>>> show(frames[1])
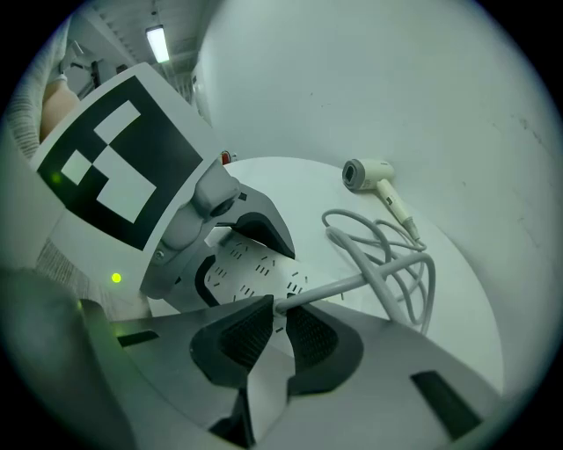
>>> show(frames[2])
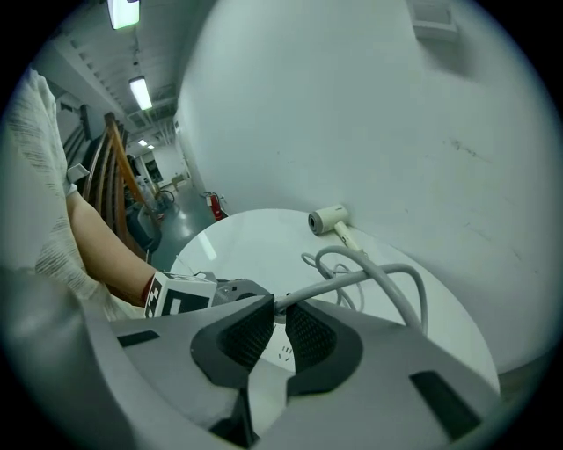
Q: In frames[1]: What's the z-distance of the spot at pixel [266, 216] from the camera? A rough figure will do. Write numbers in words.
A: one hundred thirty-six millimetres
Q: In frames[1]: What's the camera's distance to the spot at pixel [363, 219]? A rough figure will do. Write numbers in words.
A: two hundred twenty-seven millimetres
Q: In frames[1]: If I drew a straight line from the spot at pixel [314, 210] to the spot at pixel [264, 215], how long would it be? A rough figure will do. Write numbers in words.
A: one hundred forty-nine millimetres
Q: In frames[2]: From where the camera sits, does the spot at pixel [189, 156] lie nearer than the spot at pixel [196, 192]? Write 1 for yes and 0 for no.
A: 1
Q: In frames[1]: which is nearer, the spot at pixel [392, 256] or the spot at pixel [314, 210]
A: the spot at pixel [392, 256]
